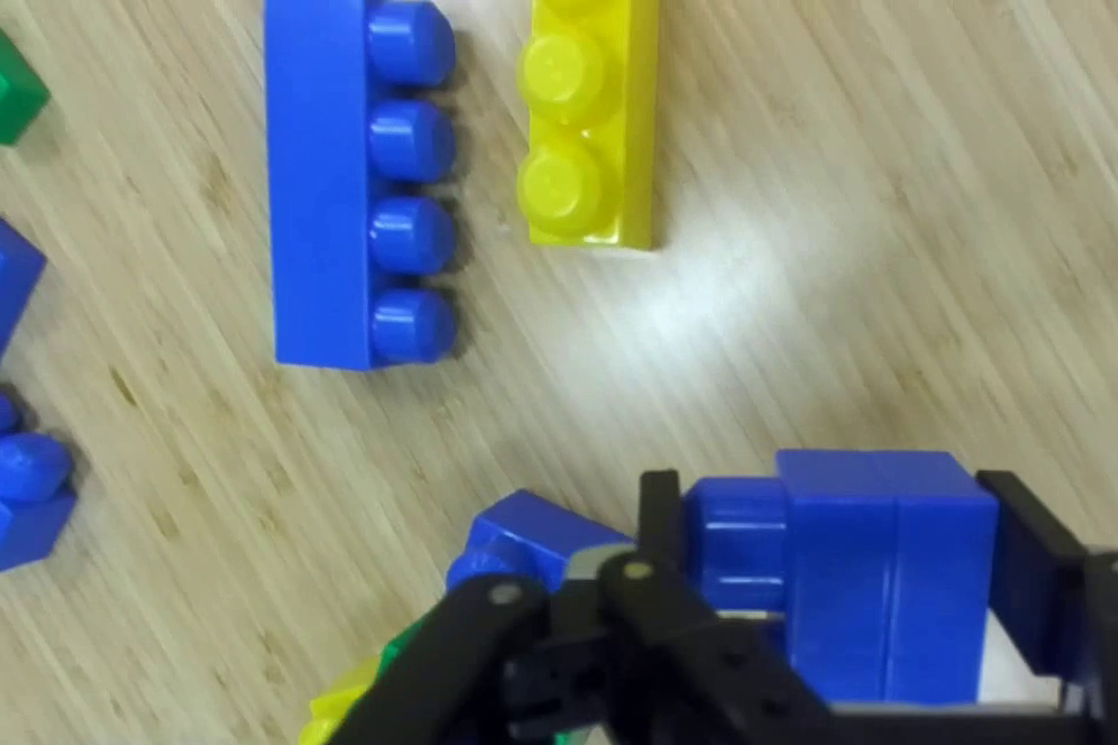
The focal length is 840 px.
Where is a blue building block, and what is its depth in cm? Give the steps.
Position in the image: (359, 139)
Edges: (270, 185), (421, 185)
Apparent size = 421 − 270 = 151 px
True size ≈ 5.0 cm
Depth = focal length × true size ÷ apparent size = 840 × 5.0 ÷ 151 = 27.8 cm
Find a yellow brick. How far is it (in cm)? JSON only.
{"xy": [590, 59], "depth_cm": 24.5}
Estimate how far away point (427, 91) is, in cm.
30.4
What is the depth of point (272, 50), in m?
0.281
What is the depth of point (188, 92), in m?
0.327
